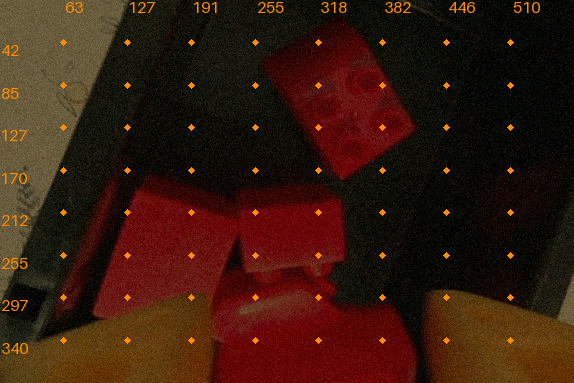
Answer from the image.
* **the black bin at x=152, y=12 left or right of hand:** Left
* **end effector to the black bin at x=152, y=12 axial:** 3.1 cm
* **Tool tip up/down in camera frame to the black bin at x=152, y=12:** Up
